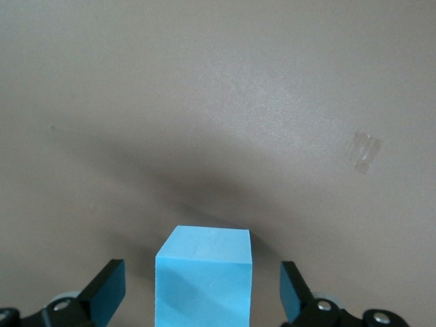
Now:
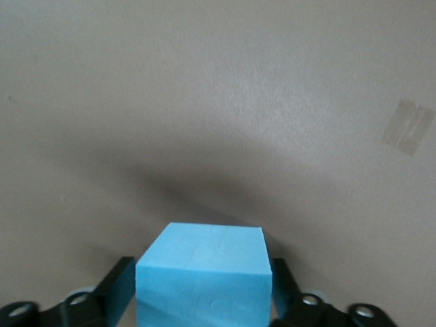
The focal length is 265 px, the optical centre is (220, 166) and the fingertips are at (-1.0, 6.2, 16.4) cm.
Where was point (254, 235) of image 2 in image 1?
[242, 235]
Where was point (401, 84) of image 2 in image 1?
[356, 120]
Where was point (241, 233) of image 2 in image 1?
[232, 234]
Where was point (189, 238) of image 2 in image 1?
[193, 237]
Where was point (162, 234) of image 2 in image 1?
[172, 234]
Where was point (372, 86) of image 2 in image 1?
[335, 121]
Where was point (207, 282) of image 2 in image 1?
[207, 269]
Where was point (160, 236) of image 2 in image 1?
[171, 235]
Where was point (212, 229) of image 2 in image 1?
[210, 231]
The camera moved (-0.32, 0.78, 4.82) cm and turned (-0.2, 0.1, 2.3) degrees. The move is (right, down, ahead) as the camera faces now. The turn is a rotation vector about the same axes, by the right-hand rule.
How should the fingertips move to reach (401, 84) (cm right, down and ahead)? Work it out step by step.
Match in image 1: (356, 120)
Lens distortion: small
Corrected for the turn = (356, 120) rotated by (0.2, -0.1, -2.3) degrees = (354, 114)
Parallax in x = 354 - 401 = -47 px
Pixels from centre = 354 - 220 = 134 px
Depth = (focal length × move right - pixels from centre × move ahead) / parallax = (265 × (-0.32) - 134 × 4.82) / (-47) = (-84.8 - 645.88) / (-47) = -730.68 / (-47) = 15.5 cm
Right of the camera ≈ 10.7 cm
Down from the camera ≈ -4.9 cm
Offset = (right, down, depth) - fingertips = (10.7, -4.9, 15.5) - (-1.0, 6.2, 16.4) = (11.7, -11.1, -0.9) cm
Between the fingers? no
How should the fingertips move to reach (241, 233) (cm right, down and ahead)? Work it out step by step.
Match in image 1: (232, 234)
Lens distortion: small
Corrected for the turn = (232, 234) rotated by (0.2, -0.1, -2.3) degrees = (234, 232)
Parallax in x = 234 - 241 = -7 px, too small to triangulate
Estimated depth ≈ 16.4 cm
Right of the camera = (x - centre x) × depth / focal length = (241 - 220) × 16.4 / 265 = 1.3 cm
Down from the camera = (y - centre y) × depth / focal length = (233 - 166) × 16.4 / 265 = 4.1 cm
Offset = (right, down, depth) - fingertips = (1.3, 4.1, 16.4) - (-1.0, 6.2, 16.4) = (2.3, -2.1, 0.0) cm
Between the fingers? no
